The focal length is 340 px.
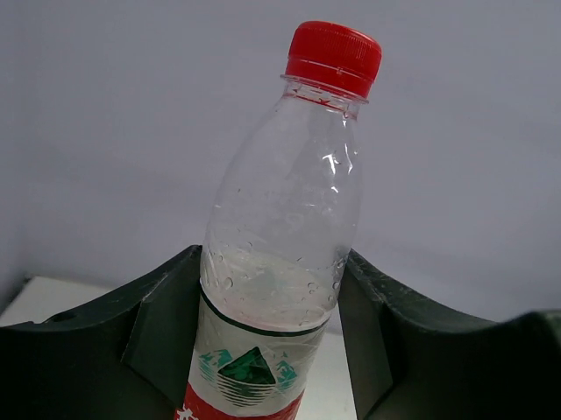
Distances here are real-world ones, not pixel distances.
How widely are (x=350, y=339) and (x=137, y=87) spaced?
549mm

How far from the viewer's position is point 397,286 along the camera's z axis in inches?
3.77

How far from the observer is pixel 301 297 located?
0.117 meters

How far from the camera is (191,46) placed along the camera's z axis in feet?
1.680

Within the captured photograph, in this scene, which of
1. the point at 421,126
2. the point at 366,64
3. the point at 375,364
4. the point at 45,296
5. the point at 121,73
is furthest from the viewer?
the point at 45,296

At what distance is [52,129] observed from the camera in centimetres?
56.1

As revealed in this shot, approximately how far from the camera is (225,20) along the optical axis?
0.498 metres

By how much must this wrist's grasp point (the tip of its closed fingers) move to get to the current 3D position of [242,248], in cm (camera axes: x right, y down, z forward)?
(-0.8, -0.5, -3.4)

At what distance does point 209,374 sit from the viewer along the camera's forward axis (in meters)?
0.128

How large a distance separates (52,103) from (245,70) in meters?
0.314

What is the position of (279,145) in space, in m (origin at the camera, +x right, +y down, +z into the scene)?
(-0.001, -0.023, 0.114)

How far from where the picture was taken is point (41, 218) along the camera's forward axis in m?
0.642

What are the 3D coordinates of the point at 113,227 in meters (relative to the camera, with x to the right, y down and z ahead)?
(-0.329, 0.025, 0.663)

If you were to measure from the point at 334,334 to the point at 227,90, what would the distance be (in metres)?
0.610

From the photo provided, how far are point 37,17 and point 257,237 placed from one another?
0.576 metres

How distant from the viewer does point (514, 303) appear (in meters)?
0.832

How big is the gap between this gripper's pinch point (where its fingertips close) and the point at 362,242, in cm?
59.3

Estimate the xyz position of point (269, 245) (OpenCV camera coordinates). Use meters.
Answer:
(-0.004, 0.010, 0.113)

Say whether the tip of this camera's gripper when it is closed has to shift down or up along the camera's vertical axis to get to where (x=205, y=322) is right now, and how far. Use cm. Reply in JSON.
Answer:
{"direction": "down", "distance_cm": 2.3}

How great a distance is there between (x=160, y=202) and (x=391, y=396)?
0.625 metres

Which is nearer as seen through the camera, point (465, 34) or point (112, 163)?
point (465, 34)

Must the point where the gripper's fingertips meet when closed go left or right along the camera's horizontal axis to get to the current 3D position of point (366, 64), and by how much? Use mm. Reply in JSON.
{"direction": "right", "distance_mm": 32}

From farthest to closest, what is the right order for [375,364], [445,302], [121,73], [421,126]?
[445,302] → [421,126] → [121,73] → [375,364]

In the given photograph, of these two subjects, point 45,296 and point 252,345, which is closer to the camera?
point 252,345

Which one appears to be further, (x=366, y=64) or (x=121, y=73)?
(x=121, y=73)

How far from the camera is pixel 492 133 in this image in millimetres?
610

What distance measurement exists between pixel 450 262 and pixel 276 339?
0.744 m
